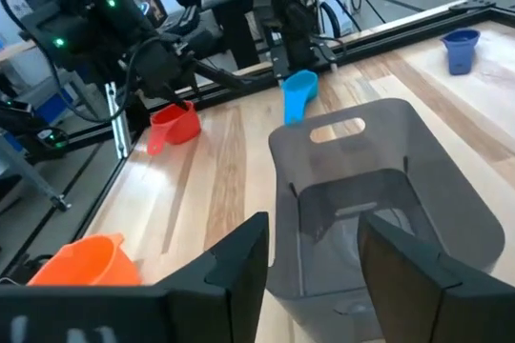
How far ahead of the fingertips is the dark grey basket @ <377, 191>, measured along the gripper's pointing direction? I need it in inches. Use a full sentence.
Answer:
Counting only the direction the gripper points, the dark grey basket @ <377, 191> is ahead of the jaw tips by 7.9 inches.
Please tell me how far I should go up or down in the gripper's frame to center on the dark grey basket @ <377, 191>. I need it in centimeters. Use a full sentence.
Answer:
The gripper's vertical error to the dark grey basket @ <377, 191>, expressed in its own frame, is 7.5 centimeters down.
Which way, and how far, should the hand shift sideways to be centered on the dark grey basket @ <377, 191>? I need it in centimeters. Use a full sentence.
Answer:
To be in line with the dark grey basket @ <377, 191>, the fingertips should slide 8.5 centimeters right.
